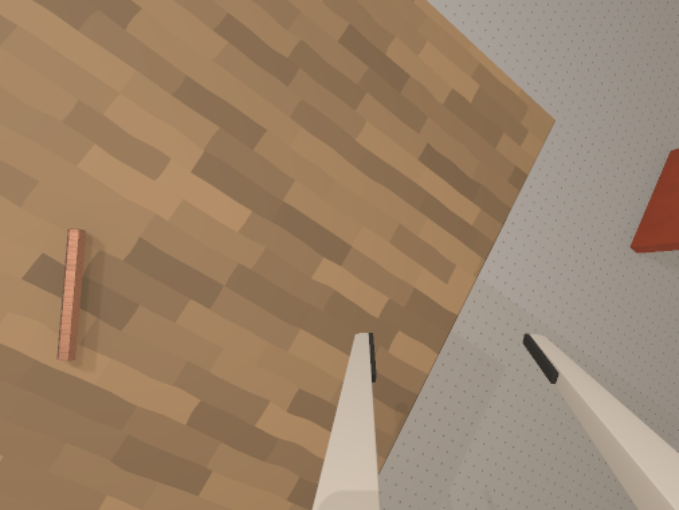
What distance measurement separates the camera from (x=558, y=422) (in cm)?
113.4

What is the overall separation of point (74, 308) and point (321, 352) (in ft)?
0.436

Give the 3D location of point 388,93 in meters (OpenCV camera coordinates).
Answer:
(0.033, -0.108, 0.250)

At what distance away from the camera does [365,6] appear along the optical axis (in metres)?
0.250

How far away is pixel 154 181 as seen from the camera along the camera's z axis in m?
0.205

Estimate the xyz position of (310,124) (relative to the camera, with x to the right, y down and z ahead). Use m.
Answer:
(-0.018, -0.082, 0.233)

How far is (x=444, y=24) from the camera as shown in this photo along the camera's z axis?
267 millimetres

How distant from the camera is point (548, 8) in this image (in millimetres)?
1240

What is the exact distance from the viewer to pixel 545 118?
28.7cm

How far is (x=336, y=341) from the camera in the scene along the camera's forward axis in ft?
0.742

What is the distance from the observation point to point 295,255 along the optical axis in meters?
0.223

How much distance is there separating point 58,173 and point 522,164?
29.9cm

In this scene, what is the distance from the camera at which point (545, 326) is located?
114.6cm

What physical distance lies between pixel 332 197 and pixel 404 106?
84 millimetres

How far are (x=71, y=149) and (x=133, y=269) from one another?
6.8 cm

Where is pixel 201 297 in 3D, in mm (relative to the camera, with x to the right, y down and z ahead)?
(-78, 25, 206)
